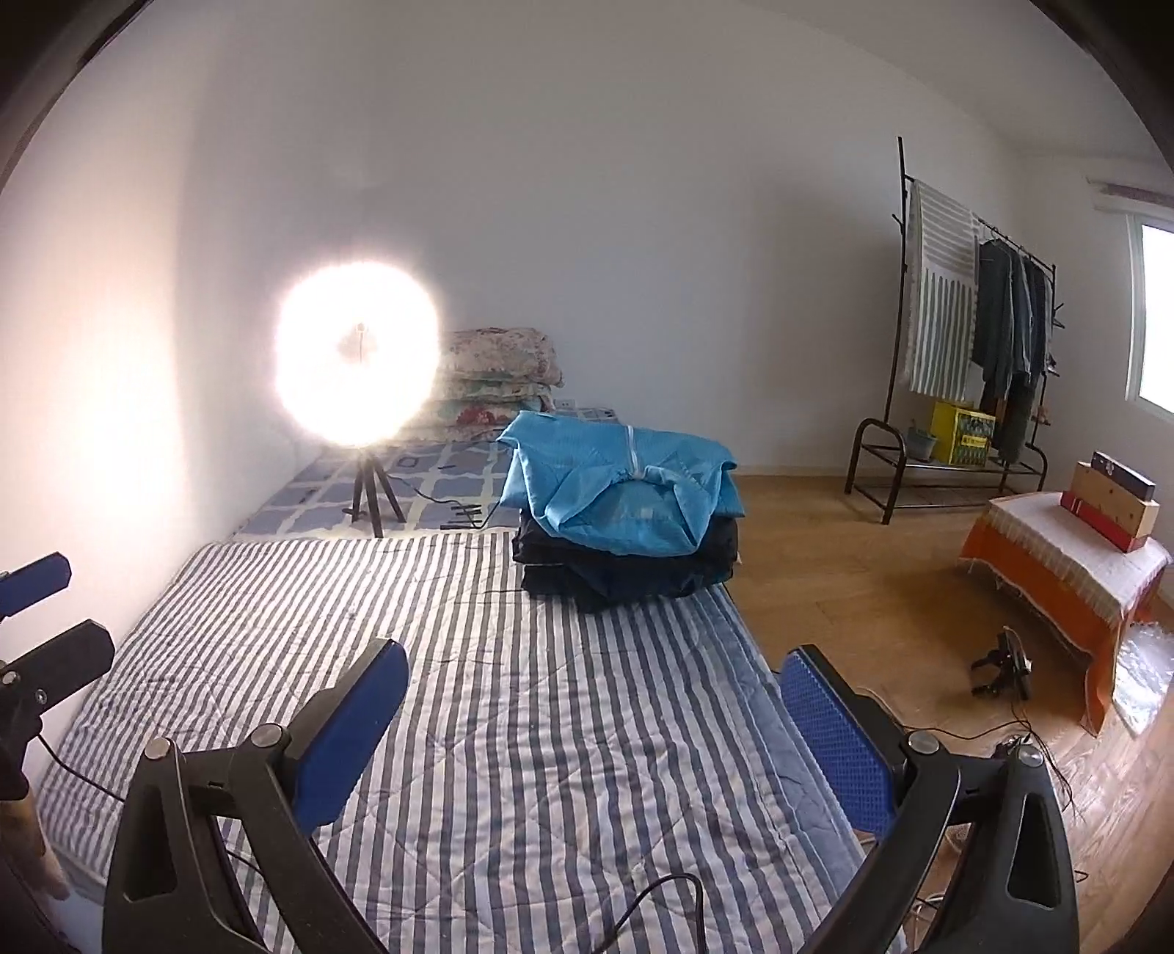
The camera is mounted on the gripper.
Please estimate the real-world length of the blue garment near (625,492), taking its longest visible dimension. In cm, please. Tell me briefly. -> Looks like 31.3 cm.
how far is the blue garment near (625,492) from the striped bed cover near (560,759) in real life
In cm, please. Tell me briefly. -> About 31.9 cm.
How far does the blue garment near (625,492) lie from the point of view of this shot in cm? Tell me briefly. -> It's about 55.8 cm away.
